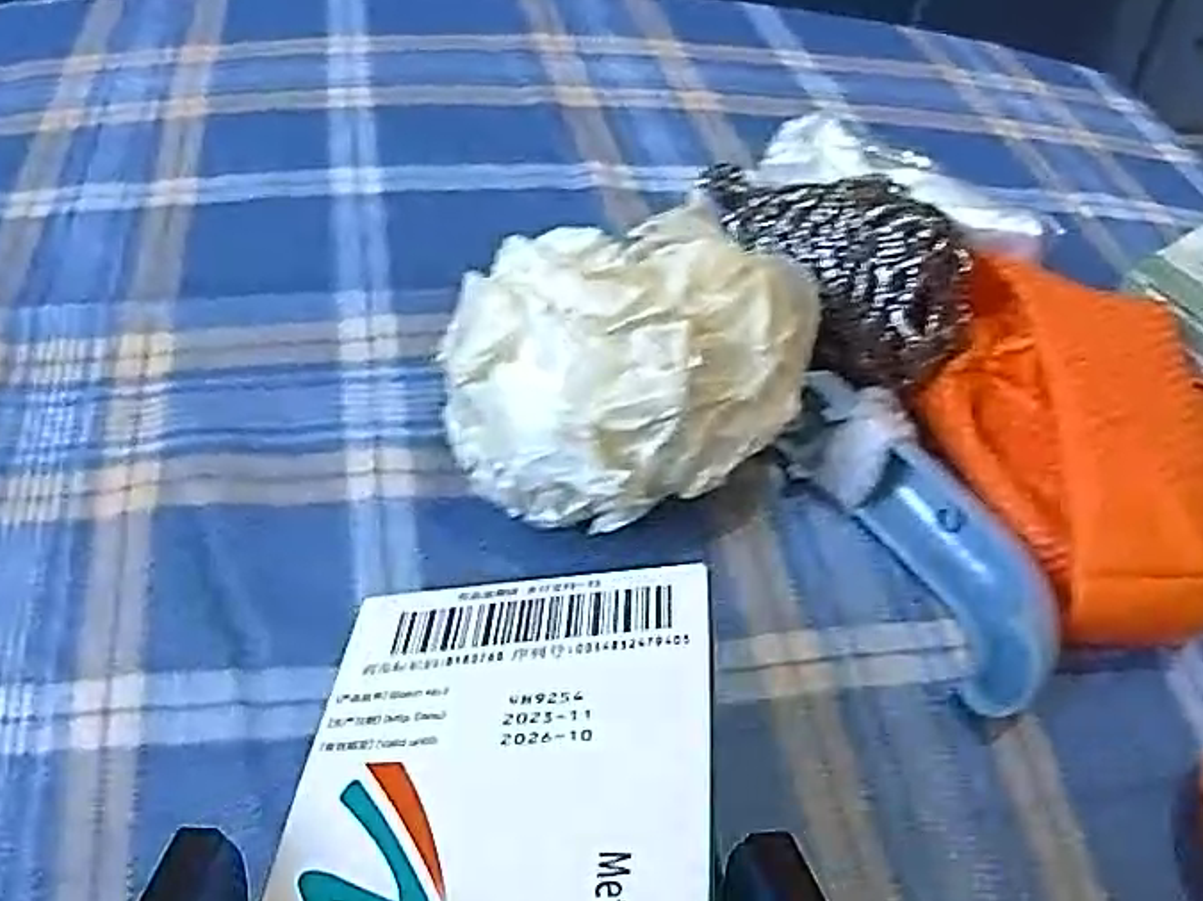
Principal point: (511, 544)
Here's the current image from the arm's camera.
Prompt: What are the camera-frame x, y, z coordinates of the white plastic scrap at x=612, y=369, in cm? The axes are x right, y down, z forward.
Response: (1.8, -3.0, 16.2)

